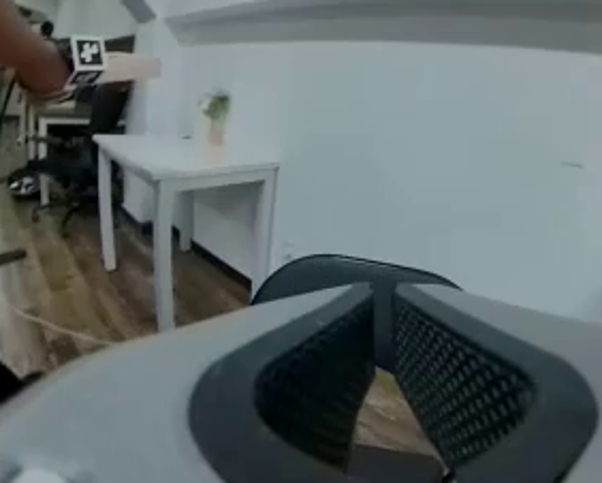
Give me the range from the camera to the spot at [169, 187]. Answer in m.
Approximately 1.180 m.
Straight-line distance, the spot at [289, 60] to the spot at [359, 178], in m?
~0.657 m
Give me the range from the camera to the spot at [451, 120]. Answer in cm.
93.6 cm, roughly.
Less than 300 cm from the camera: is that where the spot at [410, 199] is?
yes
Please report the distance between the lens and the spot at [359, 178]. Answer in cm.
Depth: 124.3 cm.
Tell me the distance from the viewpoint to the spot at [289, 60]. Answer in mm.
I'd estimate 1339 mm.
